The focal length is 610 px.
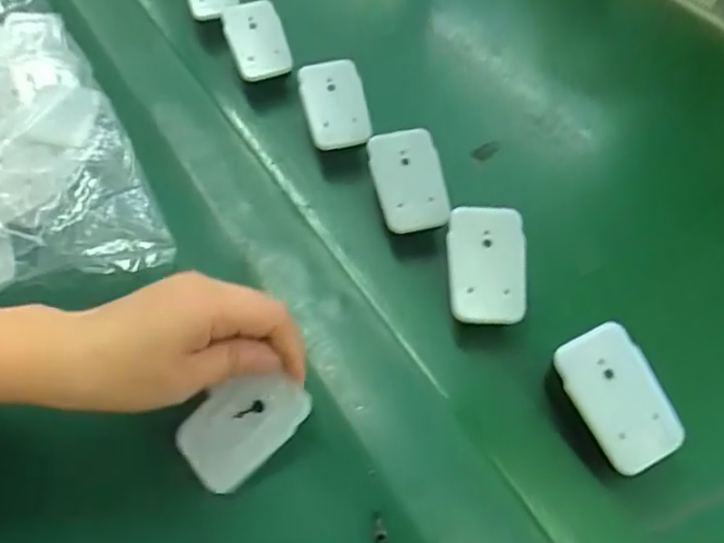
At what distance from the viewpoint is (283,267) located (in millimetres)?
384

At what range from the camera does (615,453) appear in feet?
1.004

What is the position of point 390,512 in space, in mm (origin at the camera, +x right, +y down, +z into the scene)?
(16, 136, 347)

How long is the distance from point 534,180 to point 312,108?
0.579ft

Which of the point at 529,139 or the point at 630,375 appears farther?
the point at 529,139

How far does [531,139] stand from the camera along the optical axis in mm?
440

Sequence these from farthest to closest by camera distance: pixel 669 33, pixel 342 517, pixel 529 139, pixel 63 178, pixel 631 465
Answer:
pixel 669 33
pixel 529 139
pixel 63 178
pixel 342 517
pixel 631 465

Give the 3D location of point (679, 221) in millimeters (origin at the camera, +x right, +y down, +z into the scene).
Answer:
(261, -42, 509)

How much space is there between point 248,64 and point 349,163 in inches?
4.19

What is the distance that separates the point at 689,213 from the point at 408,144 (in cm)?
27.0

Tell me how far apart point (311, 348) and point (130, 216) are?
0.450 ft

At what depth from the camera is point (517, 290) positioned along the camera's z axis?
0.347 metres

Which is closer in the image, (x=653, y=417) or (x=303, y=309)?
(x=653, y=417)

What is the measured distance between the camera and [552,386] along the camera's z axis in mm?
339

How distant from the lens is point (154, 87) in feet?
1.776

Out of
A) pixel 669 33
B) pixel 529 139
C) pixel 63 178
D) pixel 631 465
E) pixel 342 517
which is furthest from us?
pixel 669 33

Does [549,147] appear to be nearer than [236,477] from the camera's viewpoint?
No

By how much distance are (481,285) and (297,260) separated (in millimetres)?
116

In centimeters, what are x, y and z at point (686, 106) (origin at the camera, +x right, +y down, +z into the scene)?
(28.4, -14.5, 54.1)

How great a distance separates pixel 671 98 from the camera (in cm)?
59.2

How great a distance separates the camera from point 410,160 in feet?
1.256

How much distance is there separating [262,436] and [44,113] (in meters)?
0.270

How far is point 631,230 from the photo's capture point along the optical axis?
53.0 cm
